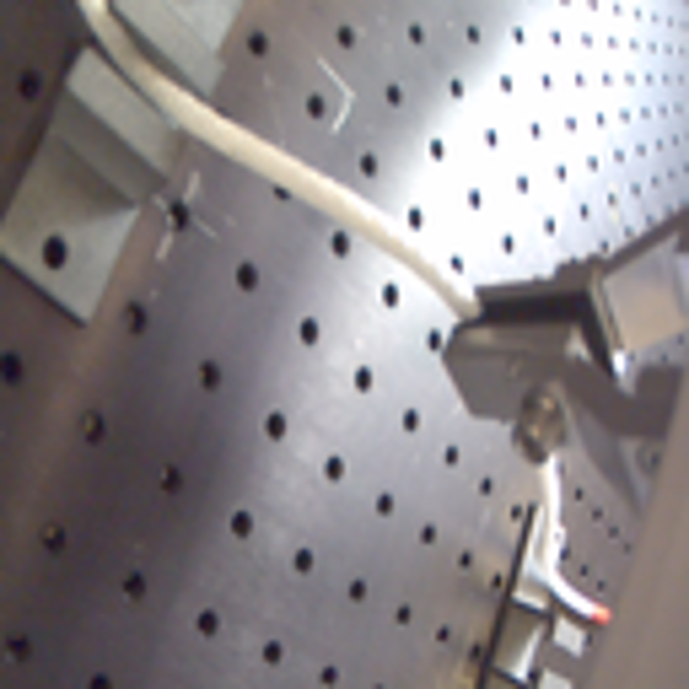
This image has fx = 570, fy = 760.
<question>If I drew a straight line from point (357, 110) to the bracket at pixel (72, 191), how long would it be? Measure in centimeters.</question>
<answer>approx 9.5 cm</answer>
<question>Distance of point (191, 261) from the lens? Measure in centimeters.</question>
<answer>I'd say 14.8 cm.</answer>
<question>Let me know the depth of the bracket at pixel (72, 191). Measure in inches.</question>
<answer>It's roughly 4.9 in from the lens.</answer>
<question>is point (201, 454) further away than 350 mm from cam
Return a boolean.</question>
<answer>false</answer>
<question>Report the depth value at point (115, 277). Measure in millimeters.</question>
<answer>Somewhere near 136 mm.</answer>
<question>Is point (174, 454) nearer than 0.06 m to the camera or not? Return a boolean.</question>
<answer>false</answer>
